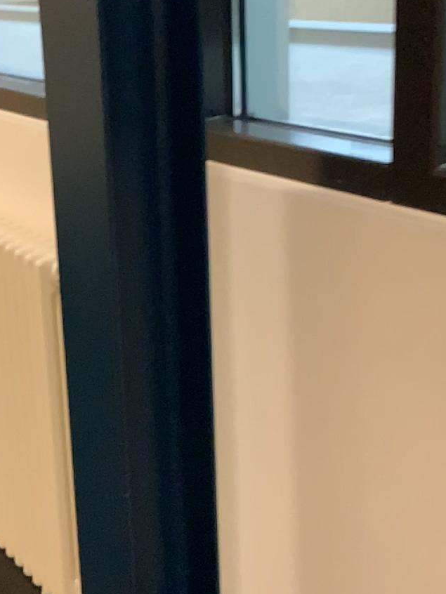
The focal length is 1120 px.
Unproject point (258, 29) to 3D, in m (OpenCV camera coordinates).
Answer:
(0.06, -0.43, 1.79)

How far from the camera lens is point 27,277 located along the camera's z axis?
2.11 meters

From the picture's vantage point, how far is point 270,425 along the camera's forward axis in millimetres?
1763

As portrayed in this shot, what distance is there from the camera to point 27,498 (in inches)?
92.0

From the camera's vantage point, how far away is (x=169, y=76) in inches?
58.0

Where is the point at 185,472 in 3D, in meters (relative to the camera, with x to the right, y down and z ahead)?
(-0.06, 0.26, 1.66)

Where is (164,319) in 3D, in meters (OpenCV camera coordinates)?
(-0.08, 0.03, 1.57)

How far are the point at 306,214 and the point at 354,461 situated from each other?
0.35 metres

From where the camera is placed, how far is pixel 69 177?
143 centimetres

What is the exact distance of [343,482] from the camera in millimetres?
1628

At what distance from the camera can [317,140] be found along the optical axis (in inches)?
64.7

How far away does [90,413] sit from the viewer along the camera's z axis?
1.59m

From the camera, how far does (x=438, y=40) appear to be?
135 cm
